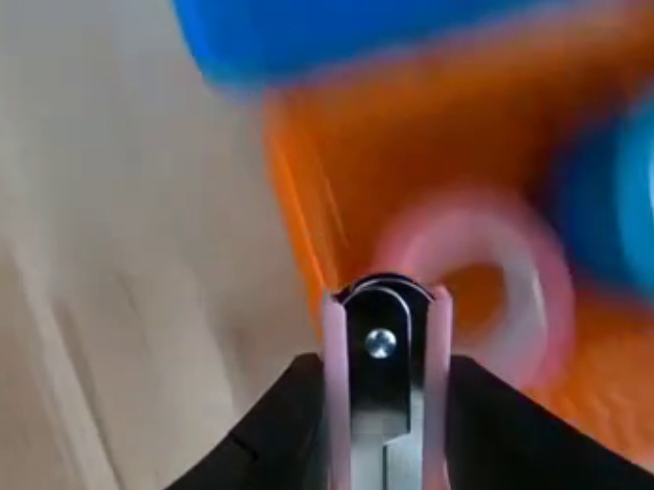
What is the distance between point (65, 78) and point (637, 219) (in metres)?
0.170

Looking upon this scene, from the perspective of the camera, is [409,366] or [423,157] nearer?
[409,366]

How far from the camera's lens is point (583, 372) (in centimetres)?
19.1

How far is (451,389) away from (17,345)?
0.510 ft

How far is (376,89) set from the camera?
197mm

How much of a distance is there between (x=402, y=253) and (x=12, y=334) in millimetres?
126

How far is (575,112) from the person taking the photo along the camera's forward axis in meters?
0.200

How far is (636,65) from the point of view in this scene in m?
0.197

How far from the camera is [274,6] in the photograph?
19.3cm

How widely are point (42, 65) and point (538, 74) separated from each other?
0.156m

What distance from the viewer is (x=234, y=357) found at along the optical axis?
0.651 ft

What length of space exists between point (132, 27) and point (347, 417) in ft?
0.491

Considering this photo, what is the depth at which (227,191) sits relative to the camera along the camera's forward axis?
0.644 feet

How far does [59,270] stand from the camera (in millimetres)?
193

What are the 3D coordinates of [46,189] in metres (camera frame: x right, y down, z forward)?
(-0.088, -0.017, 0.192)

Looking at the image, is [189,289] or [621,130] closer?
[621,130]

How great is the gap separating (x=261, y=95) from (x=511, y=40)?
8.2cm

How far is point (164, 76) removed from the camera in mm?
194

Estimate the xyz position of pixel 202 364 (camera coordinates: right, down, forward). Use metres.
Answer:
(-0.040, 0.039, 0.198)

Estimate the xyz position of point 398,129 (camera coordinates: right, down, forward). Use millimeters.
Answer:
(23, -37, 198)

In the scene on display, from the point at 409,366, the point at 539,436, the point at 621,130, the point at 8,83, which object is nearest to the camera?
the point at 539,436

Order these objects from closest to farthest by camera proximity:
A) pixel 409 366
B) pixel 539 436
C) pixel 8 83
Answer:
pixel 539 436 → pixel 409 366 → pixel 8 83

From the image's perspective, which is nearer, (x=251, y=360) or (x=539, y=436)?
(x=539, y=436)
